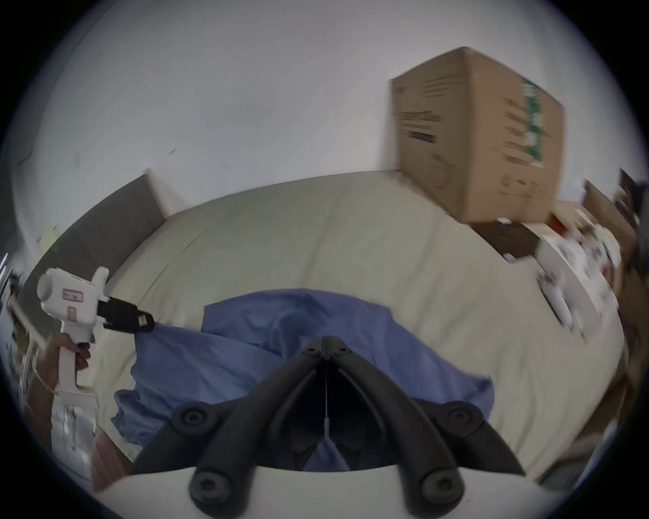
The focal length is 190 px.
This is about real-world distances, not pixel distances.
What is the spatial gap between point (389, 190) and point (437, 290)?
499 millimetres

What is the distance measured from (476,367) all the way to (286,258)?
1.351ft

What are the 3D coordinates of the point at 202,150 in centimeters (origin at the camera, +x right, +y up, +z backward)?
(-67.8, 60.9, -81.6)

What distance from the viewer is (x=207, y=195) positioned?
98.5cm

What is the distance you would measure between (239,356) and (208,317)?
0.413 feet

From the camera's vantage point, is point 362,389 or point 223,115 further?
point 223,115

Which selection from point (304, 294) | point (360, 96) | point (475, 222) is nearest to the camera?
point (304, 294)

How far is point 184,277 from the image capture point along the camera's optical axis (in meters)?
0.442

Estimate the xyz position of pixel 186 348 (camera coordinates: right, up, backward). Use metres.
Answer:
(-0.245, -0.157, -0.261)

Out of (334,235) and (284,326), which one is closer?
(284,326)

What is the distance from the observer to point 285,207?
26.38 inches

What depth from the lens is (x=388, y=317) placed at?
0.268 meters

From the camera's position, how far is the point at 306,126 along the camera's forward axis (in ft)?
2.599

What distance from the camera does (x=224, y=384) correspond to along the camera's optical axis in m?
0.212

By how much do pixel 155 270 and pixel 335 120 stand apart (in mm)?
999

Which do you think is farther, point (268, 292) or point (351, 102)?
point (351, 102)

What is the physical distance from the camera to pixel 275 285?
1.197ft

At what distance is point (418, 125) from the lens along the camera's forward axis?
0.549m

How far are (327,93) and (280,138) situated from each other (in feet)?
1.063

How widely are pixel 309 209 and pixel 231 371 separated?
52.4cm

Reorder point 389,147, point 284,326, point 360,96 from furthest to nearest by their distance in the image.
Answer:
point 389,147 → point 360,96 → point 284,326

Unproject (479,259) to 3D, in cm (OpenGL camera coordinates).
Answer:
(33.4, 0.1, -32.6)

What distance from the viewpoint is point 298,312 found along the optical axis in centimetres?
29.4
